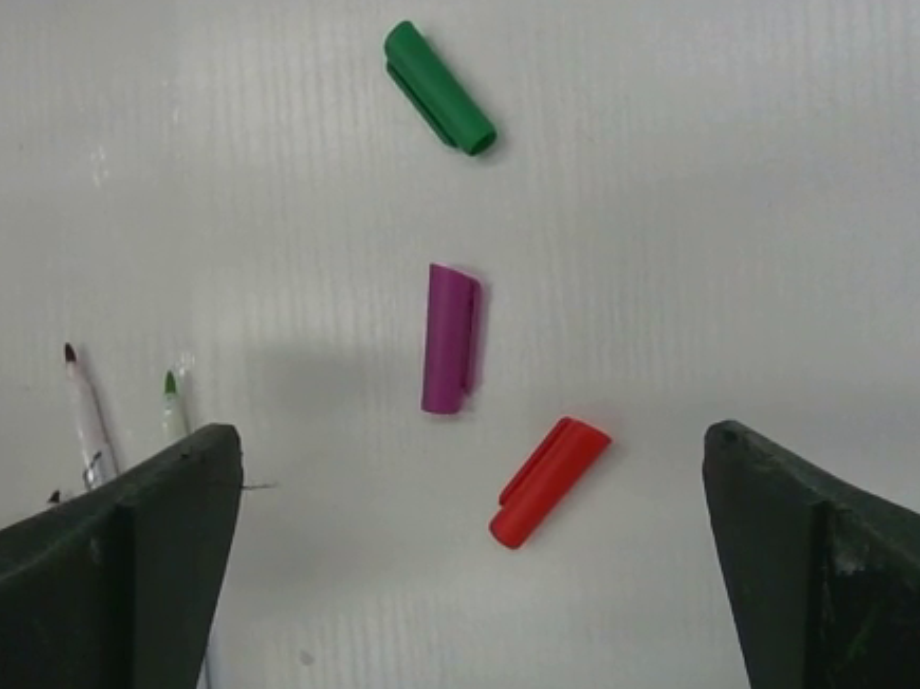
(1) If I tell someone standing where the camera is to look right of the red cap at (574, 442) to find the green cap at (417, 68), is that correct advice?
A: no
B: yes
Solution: A: no
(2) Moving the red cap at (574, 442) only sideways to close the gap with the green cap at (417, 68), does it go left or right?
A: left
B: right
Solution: A: left
